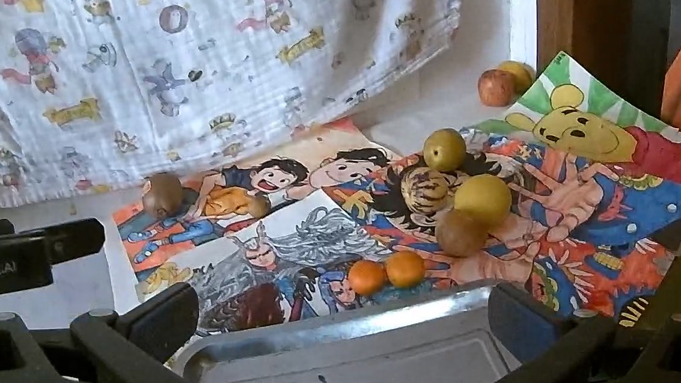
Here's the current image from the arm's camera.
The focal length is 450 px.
Question: Is the brown fruit at 459,235 less than 2 cm wide from edge to edge?
Answer: no

Question: Which way, right or left, should the brown fruit at 459,235 be shifted to be centred horizontally in the image?
Answer: left

Question: Within the camera frame, is the metal tray at 433,352 situated up or down from the brown fruit at 459,235?
Answer: down

